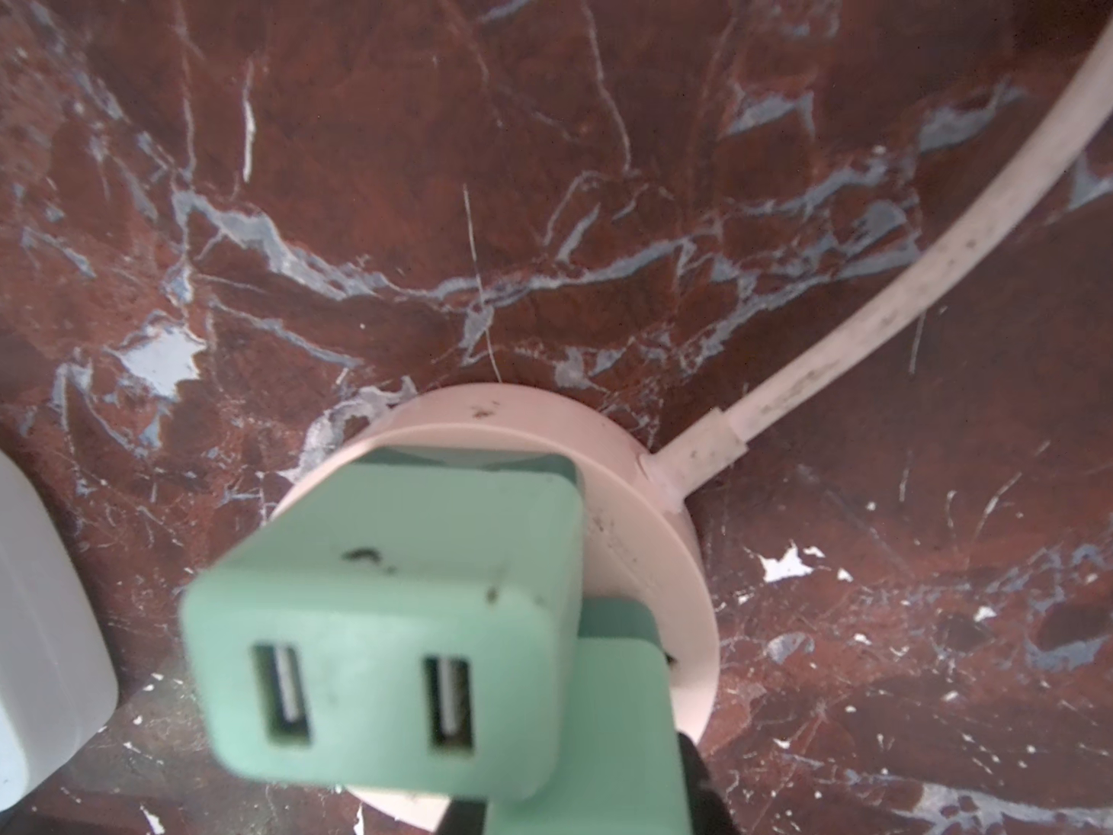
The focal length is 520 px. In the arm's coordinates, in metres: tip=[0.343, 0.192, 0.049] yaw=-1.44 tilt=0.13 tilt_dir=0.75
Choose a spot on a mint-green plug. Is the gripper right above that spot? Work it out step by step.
Mint-green plug: at (618, 714)
Going straight down, the gripper lands at: (585, 600)
Gap right in the image ≈ 0.007 m
Gap up in the image ≈ 0.021 m (measured parallel to the ground, though from here the point appears below the landing spot)
Image right, in the arm's axes = (cos(yaw), sin(yaw)) = (cos(-1.44), sin(-1.44)) = (0.130, -0.991)
Image up, in the arm's axes = (-sin(yaw), cos(yaw)) = (0.991, 0.130)
Move = gap right × image right + gap up × image up = 0.007 × (0.130, -0.991) + 0.021 × (0.991, 0.130) = (0.022, -0.004) m
Goal = tip + move = (0.343, 0.192) + (0.022, -0.004) = (0.365, 0.188) m
Length of the move = √(0.022² + (-0.004)²) = 0.022 m
Lined up (within 0.02 m)? 0.022 ≥ 0.02, so no
